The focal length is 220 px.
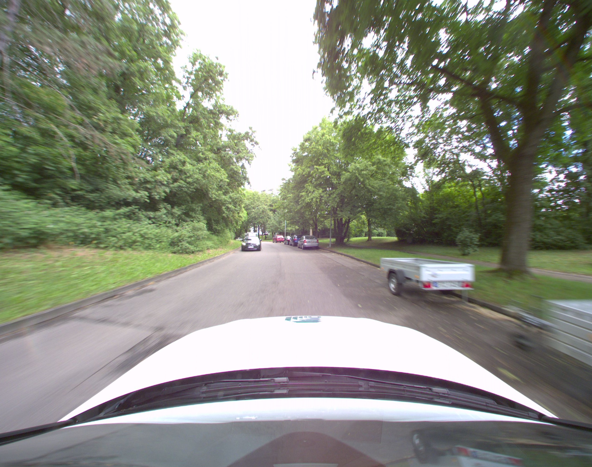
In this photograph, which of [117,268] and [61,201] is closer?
[117,268]

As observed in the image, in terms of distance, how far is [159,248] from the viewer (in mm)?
11208

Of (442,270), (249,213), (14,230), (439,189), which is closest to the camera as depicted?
(442,270)

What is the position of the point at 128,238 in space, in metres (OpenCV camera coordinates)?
(-7.50, 0.26, 9.65)

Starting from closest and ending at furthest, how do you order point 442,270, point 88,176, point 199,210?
1. point 442,270
2. point 88,176
3. point 199,210

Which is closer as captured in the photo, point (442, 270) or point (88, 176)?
point (442, 270)

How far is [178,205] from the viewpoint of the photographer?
15.9 metres

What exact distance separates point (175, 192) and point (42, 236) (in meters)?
9.93

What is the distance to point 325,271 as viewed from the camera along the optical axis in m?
8.86

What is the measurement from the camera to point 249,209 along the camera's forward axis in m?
68.5

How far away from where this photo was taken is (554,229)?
13.7m

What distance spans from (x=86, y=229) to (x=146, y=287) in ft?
13.6

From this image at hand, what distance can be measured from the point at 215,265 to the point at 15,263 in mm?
6151

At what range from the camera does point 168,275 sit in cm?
819

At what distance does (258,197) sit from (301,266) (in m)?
61.6

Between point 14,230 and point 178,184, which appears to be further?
point 178,184

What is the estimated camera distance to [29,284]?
485 cm

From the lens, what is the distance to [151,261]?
8.94m

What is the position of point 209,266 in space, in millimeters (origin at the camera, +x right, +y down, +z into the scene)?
(-4344, 1630, 10614)

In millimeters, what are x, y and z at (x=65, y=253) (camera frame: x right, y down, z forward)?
(-7463, 677, 7052)

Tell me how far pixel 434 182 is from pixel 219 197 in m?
19.4

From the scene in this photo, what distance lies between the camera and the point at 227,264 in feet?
37.0

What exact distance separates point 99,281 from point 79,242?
134 inches
